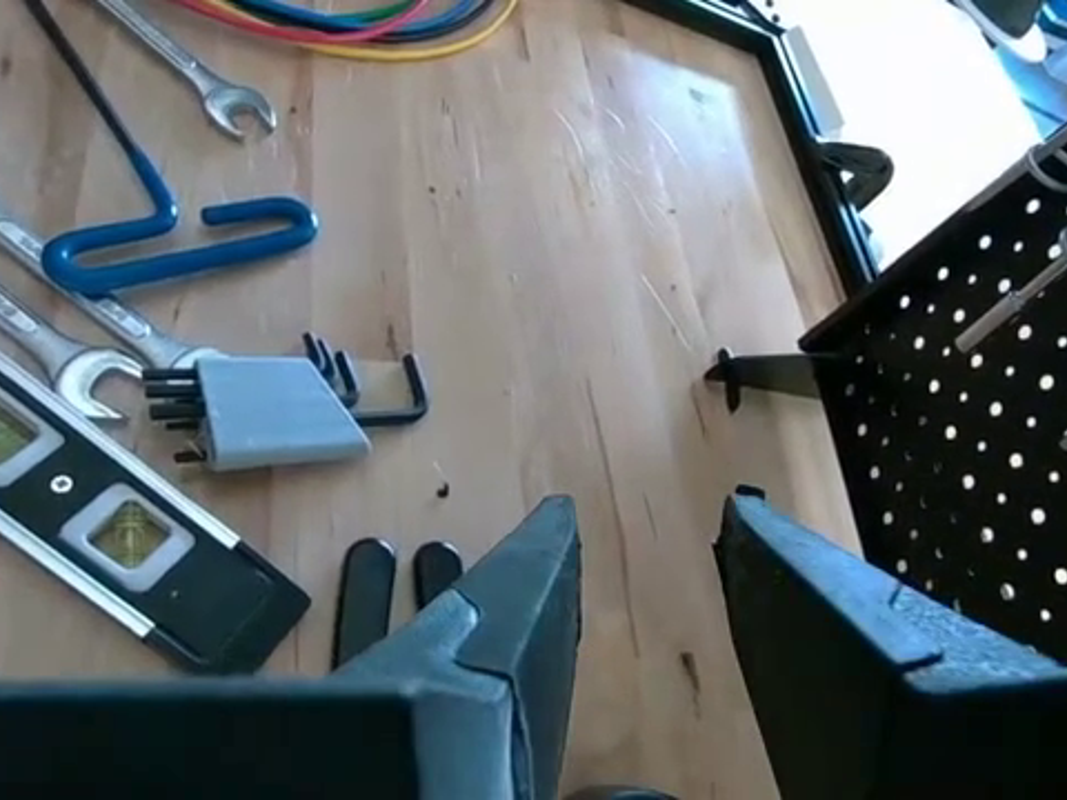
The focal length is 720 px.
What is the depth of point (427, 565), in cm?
27.4
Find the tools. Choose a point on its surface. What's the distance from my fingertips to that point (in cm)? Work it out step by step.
Where the fingertips would meet: pixel (659, 525), depth ≈ 10.9 cm
Tools: pixel (76, 423), depth ≈ 23.2 cm
Forward = object depth - fingertip depth = 23.2 - 10.9 = 12.3 cm
Right of the fingertips ≈ -17.7 cm
Down from the fingertips ≈ -1.2 cm
Straight-line distance = √(forward² + right² + down²) = √(12.3² + (-17.7)² + (-1.2)²) = 21.6 cm
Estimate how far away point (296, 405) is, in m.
0.27
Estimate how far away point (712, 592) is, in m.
0.34
